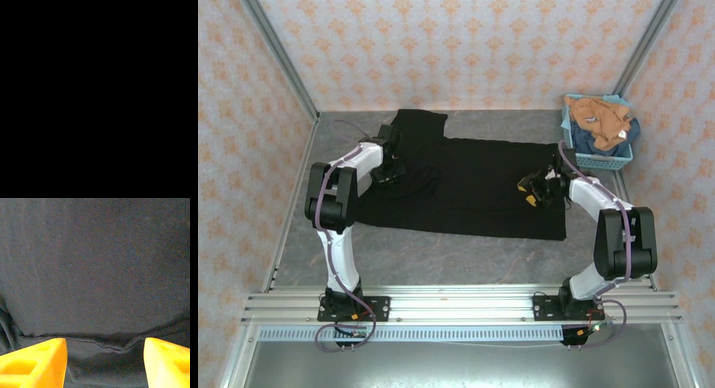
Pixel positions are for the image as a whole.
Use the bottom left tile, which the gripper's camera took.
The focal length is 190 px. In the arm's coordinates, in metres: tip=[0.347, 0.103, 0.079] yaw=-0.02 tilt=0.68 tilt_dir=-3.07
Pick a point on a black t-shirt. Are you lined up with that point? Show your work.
Black t-shirt: at (103, 259)
Where the gripper would land if it went straight down: (158, 292)
Offset right in the picture ~ -0.050 m
Offset up in the picture ~ 0.013 m
Picture right, in the arm's axes = (cos(yaw), sin(yaw)) = (cos(-0.02), sin(-0.02)) = (1.000, -0.020)
Picture up, in the arm's axes = (-sin(yaw), cos(yaw)) = (0.020, 1.000)
Move = offset right * picture right + offset up * picture up = -0.050 * (1.000, -0.020) + 0.013 * (0.020, 1.000) = (-0.050, 0.014) m
New position = tip + move = (0.347, 0.103) + (-0.050, 0.014) = (0.297, 0.117) m
Distance to move = sqrt((-0.050)**2 + 0.014**2) = 0.052 m
Lined up (within 0.02 m)? 0.052 >= 0.02, so no
